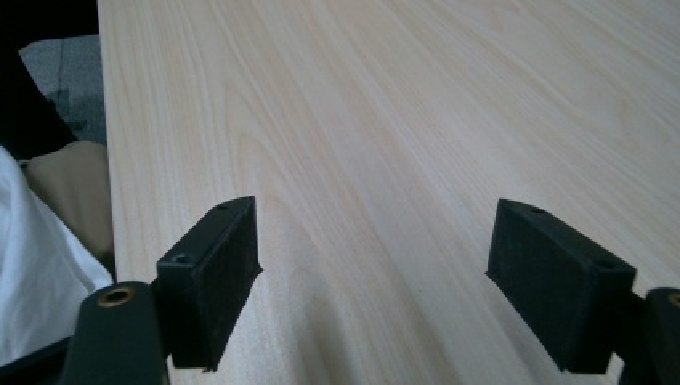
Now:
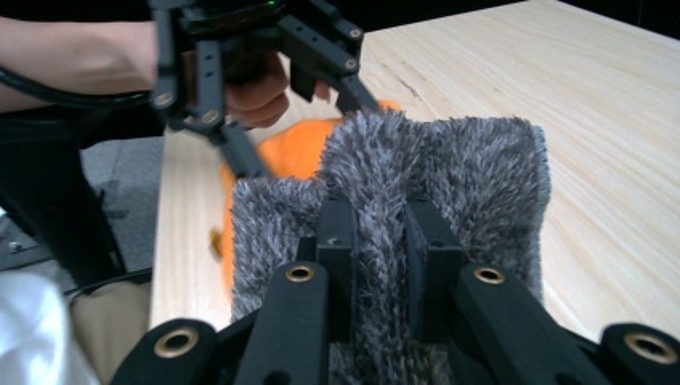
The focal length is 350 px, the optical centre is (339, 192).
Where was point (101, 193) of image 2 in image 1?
[51, 102]
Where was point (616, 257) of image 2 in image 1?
[611, 46]
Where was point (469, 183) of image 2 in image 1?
out of view
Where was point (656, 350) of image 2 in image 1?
on the gripper
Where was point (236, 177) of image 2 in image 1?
moved
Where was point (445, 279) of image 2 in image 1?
on the gripper
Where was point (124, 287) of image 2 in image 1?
[82, 144]
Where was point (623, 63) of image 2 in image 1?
out of view
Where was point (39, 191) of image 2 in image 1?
out of view
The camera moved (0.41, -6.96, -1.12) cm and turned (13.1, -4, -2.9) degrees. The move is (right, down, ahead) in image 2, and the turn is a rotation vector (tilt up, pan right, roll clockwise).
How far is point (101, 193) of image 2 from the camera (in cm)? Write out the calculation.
In image 1: (51, 102)
Lens distortion: small
Without the rotation = (51, 102) rotated by (-13.1, 4, 2.9) degrees = (101, 174)
Parallax in y = 174 - 193 = -19 px
Pixels from centre = 174 - 192 = -18 px
Depth = (focal length · move down - pixels from centre · move ahead) / parallax = (350 · (-6.96) - (-18) · (-1.12)) / (-19) = (-2436 - 20.16) / (-19) = -2456.16 / (-19) = 129.3 cm
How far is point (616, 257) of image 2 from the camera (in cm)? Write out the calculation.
In image 1: (611, 46)
Lens distortion: small
Without the rotation = (611, 46) rotated by (-13.1, 4, 2.9) degrees = (639, 142)
Parallax in y = 142 - 257 = -115 px
Pixels from centre = 142 - 192 = -50 px
Depth = (focal length · move down - pixels from centre · move ahead) / parallax = (350 · (-6.96) - (-50) · (-1.12)) / (-115) = (-2436 - 56) / (-115) = -2492 / (-115) = 21.7 cm
